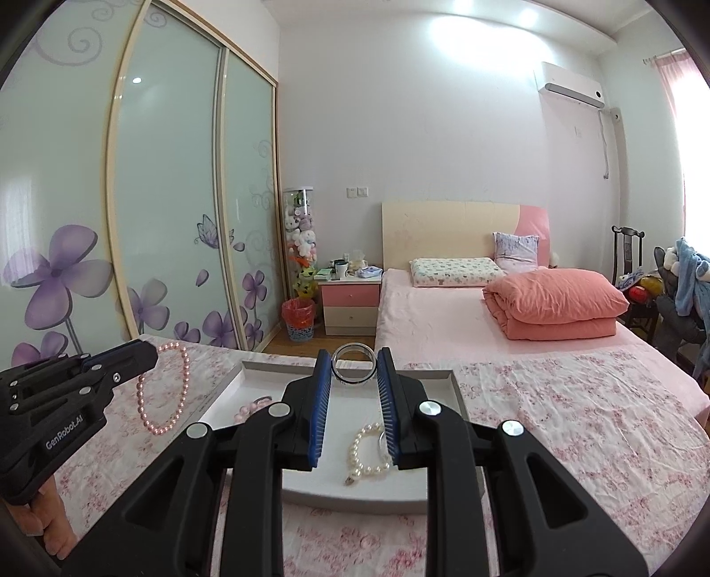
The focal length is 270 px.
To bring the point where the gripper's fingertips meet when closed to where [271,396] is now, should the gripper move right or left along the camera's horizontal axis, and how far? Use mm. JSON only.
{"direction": "left", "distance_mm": 122}

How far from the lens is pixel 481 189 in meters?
2.032

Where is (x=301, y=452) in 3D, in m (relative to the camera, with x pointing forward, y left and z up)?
(0.064, 0.015, -0.045)

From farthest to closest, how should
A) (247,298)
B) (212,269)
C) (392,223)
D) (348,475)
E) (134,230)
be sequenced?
(392,223)
(247,298)
(212,269)
(134,230)
(348,475)

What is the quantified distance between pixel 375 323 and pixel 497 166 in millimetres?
1693

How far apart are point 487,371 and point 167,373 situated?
578 millimetres

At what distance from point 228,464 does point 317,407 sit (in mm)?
35

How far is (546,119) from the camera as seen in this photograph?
171.3 cm

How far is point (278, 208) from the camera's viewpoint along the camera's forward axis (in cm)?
226.0

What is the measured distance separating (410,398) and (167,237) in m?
1.379

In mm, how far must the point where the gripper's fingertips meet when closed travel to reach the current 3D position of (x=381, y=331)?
1174

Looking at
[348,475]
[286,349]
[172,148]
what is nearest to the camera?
[348,475]

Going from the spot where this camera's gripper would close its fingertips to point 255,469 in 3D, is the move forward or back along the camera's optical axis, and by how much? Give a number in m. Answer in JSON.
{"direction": "back", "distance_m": 0.077}

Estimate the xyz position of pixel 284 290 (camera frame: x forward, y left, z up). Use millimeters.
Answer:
(2450, 639, -24)

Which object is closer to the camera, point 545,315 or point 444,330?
point 545,315

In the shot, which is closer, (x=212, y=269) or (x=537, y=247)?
(x=212, y=269)

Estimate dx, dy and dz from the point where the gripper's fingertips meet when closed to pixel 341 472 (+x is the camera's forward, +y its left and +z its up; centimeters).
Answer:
(11.3, 1.5, -15.9)

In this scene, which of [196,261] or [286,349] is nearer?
[196,261]

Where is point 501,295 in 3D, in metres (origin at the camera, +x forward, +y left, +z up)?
(1.254, -0.745, -0.036)

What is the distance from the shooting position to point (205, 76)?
1084 mm

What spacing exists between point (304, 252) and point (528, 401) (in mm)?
2023

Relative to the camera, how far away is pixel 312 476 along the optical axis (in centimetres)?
23.8

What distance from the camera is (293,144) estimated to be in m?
2.142

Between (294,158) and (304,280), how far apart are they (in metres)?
1.083

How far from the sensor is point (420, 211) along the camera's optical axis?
2.104m

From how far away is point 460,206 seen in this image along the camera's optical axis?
2043 mm

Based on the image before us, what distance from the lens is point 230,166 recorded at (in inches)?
59.90
